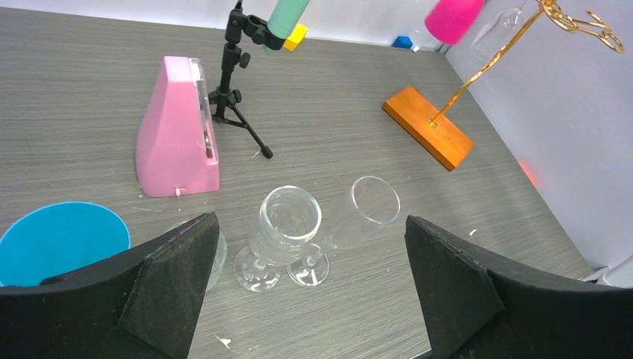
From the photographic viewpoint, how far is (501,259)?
9.2 cm

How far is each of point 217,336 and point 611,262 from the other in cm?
83.6

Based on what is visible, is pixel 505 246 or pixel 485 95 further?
pixel 485 95

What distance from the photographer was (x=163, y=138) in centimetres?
37.6

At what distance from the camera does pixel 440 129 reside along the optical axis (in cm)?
74.1

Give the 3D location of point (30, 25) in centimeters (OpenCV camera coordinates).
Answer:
(-47.7, -25.9, 53.4)

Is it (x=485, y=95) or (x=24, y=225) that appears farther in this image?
(x=485, y=95)

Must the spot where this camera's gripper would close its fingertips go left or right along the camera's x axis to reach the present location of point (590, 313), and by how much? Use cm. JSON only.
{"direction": "right", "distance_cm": 4.6}

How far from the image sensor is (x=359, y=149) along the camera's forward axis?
647mm

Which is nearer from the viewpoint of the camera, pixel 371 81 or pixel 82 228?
pixel 82 228

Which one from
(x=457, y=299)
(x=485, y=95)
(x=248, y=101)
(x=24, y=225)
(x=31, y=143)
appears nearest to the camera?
(x=457, y=299)

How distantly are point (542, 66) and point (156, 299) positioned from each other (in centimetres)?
96.3

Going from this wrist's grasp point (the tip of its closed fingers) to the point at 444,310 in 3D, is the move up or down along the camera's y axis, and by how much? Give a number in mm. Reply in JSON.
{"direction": "down", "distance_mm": 24}

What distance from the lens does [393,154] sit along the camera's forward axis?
0.675 meters

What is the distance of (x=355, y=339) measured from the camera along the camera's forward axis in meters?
0.450

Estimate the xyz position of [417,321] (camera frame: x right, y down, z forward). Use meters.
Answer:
(0.157, 0.218, 0.497)

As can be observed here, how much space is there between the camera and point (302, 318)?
440 mm

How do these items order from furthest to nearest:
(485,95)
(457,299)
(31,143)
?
(485,95)
(31,143)
(457,299)

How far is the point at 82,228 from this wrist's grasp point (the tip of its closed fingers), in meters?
0.248

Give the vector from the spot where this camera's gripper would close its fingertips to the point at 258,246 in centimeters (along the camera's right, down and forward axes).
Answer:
(-5.5, 4.8, 17.7)

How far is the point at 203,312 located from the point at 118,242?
162mm

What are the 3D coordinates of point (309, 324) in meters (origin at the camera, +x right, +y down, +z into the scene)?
(-0.010, 0.196, 0.439)

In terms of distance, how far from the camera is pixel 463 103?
0.882 m

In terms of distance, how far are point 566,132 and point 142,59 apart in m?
0.925

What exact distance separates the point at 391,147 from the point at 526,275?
624mm

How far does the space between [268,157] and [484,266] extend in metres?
0.491

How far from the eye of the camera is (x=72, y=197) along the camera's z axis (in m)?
0.418
